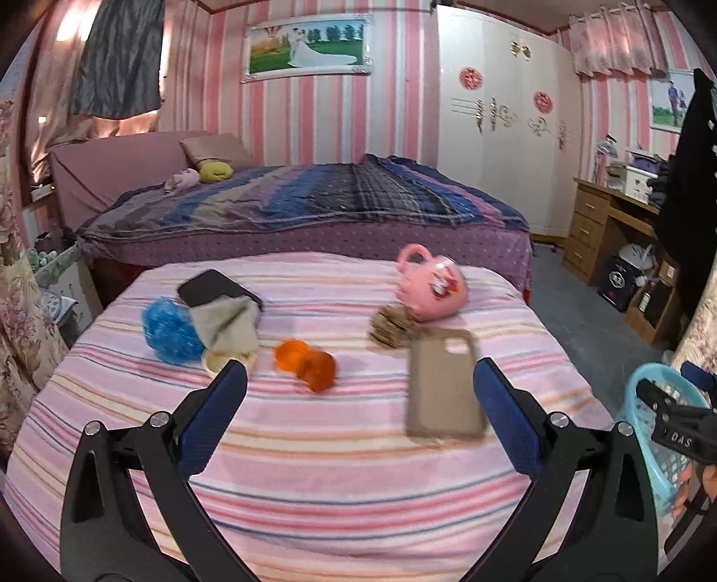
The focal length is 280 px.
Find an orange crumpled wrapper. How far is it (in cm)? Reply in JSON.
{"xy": [307, 364], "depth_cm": 25.3}
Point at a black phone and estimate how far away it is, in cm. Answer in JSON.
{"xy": [211, 289], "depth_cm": 37.5}
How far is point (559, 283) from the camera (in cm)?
155.0
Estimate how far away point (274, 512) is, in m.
0.142
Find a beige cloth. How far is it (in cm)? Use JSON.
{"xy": [226, 325], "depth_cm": 28.5}
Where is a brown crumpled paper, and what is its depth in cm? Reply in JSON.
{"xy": [390, 329], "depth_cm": 31.1}
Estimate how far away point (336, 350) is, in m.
0.305
